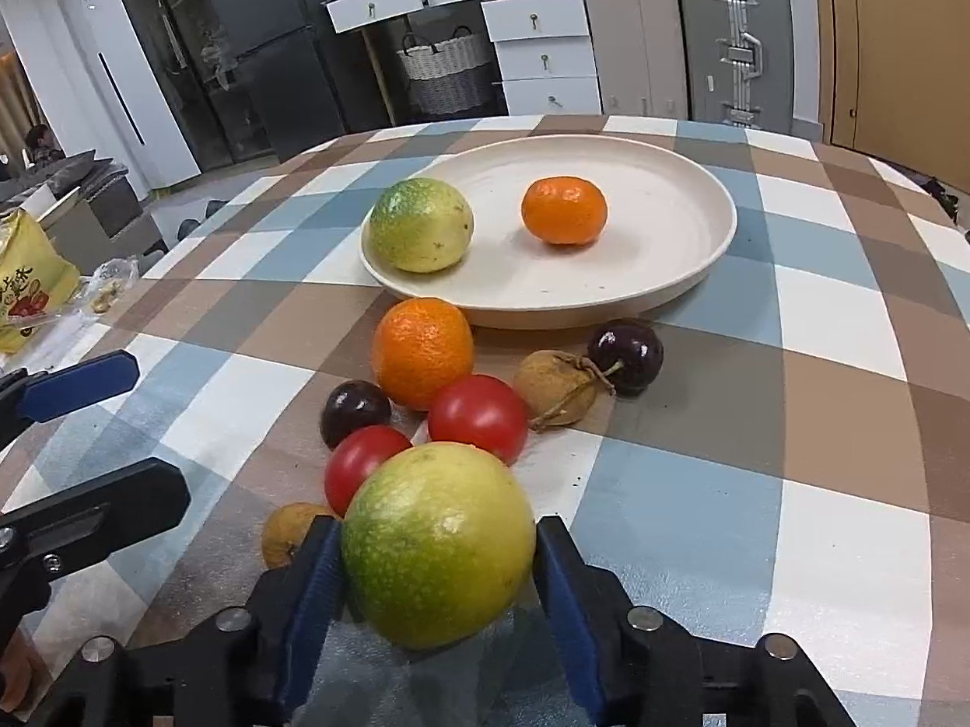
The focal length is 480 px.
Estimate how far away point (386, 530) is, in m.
0.108
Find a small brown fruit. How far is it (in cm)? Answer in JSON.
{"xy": [282, 535], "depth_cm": 14.7}
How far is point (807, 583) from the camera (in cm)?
11.1
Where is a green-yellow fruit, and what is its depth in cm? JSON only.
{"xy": [421, 226], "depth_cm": 22.9}
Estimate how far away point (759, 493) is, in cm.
13.6
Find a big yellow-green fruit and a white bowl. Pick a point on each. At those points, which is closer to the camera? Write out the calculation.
Big yellow-green fruit: at (438, 535), depth ≈ 10.5 cm
White bowl: at (671, 212), depth ≈ 24.7 cm
Compare the depths: 10.5 < 24.7
Closer to the camera: big yellow-green fruit
